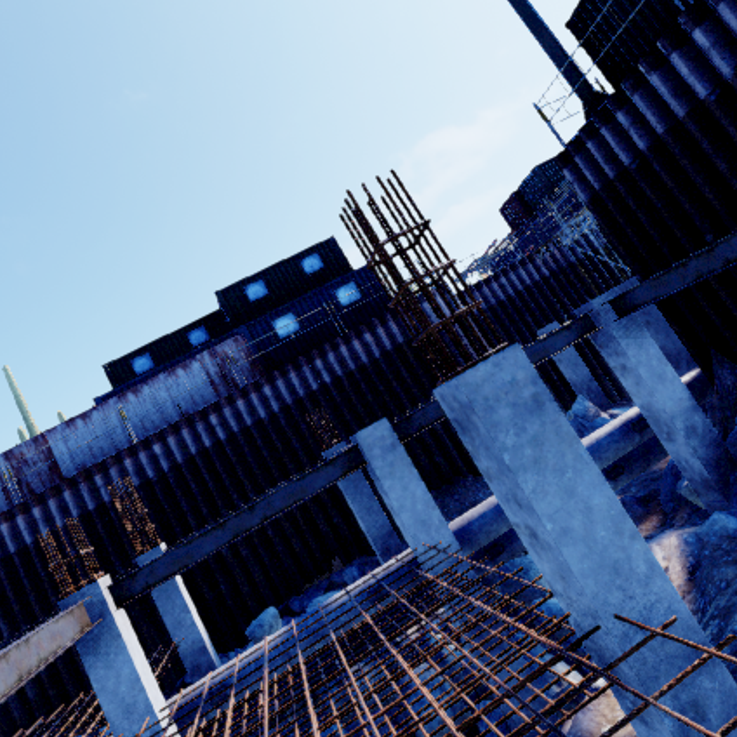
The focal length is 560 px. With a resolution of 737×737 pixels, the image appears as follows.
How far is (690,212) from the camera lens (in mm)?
10690

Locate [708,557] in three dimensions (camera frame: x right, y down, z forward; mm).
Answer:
(4958, 2755, 8927)

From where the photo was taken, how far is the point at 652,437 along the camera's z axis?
13.0 metres

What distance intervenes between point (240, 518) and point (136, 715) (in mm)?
2927

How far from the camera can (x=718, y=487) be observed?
10.1 m

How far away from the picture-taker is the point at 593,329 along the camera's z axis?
10647mm

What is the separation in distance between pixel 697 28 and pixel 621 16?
3394 mm

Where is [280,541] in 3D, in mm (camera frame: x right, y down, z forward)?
(-2899, 5458, 17881)

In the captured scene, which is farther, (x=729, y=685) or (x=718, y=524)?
(x=718, y=524)

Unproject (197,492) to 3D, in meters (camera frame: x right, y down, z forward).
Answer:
(-5.55, 3.93, 17.59)

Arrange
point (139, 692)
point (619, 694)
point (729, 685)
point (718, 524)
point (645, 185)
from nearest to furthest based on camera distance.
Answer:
point (729, 685)
point (619, 694)
point (139, 692)
point (718, 524)
point (645, 185)

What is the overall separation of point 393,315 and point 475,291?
6573 mm

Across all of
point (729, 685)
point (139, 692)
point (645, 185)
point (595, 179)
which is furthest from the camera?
point (595, 179)

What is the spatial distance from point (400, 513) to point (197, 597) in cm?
1101

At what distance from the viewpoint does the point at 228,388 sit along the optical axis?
20858 mm

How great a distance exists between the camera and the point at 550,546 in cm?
435

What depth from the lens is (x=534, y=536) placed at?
14.8ft

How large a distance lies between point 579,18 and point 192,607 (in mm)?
16161

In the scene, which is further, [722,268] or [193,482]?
[193,482]

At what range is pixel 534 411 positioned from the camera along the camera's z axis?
14.5 feet

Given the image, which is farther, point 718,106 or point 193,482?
point 193,482

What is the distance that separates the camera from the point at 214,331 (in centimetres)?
2616

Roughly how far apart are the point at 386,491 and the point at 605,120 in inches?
334
